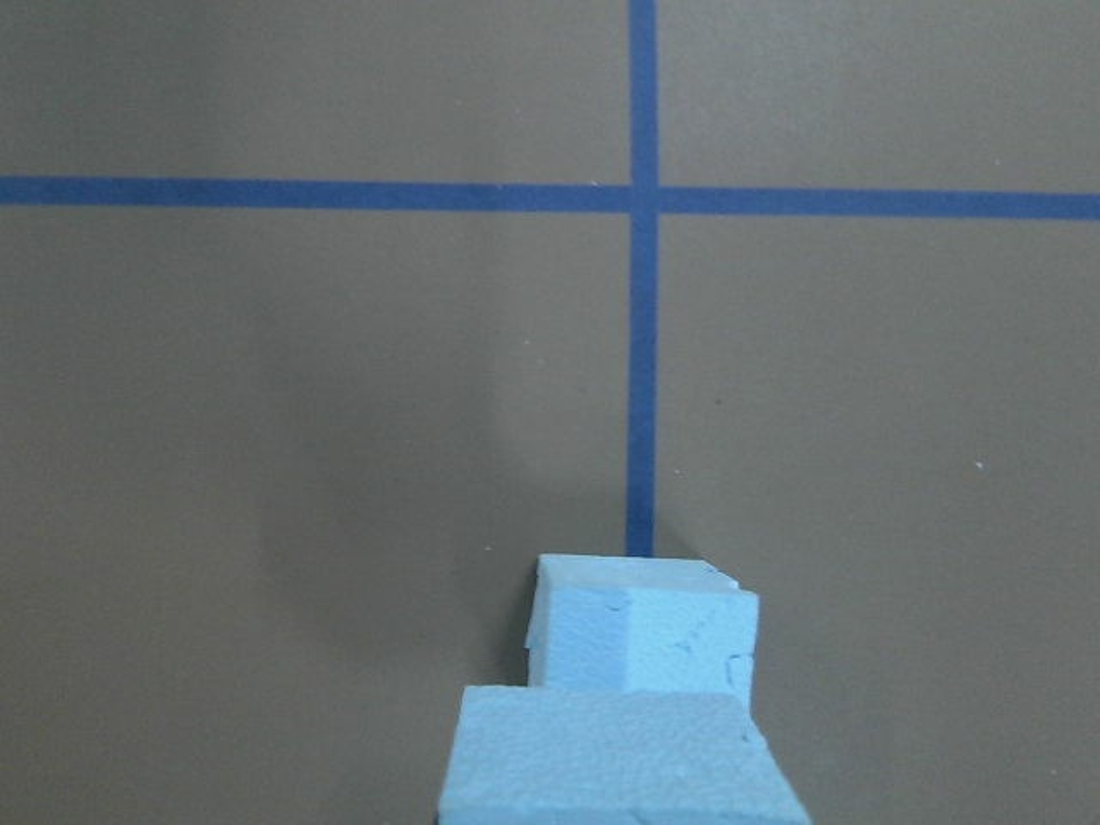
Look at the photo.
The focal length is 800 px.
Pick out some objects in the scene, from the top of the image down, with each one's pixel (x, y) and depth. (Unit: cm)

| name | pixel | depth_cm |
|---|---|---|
| light blue foam block | [597, 623] | 21.8 |
| light blue foam block | [521, 755] | 13.9 |

